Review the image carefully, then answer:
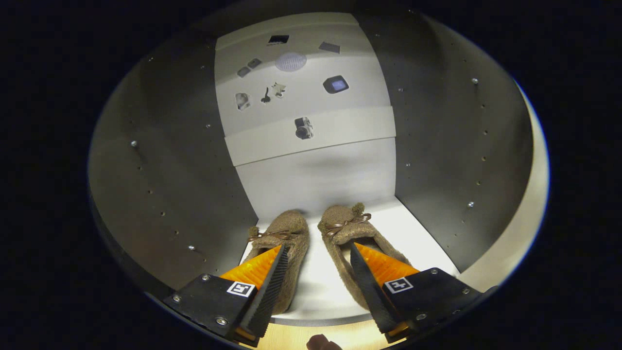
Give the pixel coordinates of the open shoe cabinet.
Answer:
(160, 185)

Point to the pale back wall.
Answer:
(321,180)

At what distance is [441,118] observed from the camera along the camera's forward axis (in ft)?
0.45

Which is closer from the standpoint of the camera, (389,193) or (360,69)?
(360,69)

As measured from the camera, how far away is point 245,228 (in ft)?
0.96

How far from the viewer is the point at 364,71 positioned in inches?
8.94

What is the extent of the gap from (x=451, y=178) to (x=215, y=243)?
1.137 ft

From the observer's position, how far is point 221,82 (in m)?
0.22

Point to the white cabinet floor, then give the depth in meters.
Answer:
(417, 233), 0.220 meters

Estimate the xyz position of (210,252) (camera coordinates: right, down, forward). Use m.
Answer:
(-0.150, 0.116, 0.169)

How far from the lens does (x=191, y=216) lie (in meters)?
0.16

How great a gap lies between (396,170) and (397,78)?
0.22 meters

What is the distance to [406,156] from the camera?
0.859 feet

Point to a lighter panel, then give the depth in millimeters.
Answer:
(301, 77), 236 millimeters

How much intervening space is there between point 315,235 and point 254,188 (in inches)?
6.70

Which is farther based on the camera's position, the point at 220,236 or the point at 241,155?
the point at 241,155

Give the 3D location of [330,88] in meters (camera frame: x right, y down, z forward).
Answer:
(0.028, -0.198, 0.246)

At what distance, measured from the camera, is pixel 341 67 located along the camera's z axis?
22.6 cm

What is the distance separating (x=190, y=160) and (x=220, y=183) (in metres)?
0.08

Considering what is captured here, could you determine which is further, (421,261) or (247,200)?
(247,200)

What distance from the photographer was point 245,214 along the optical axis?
1.012 ft
